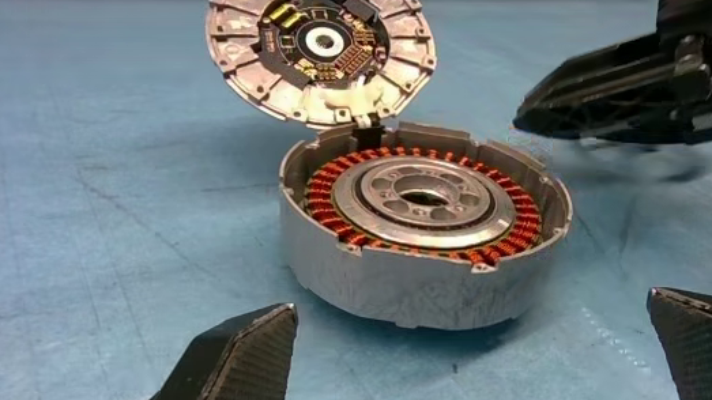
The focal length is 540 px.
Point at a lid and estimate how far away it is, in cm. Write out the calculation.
Position in the image: (317, 40)
Edges: (208, 42), (433, 42)
Apparent size = 433 - 208 = 225 px
Real size ≈ 8.9 cm
Depth = focal length × real size / apparent size = 540 × 8.9 / 225 = 21.4 cm
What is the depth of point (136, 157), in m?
0.224
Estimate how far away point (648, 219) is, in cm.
24.2
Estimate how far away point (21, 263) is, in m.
0.166
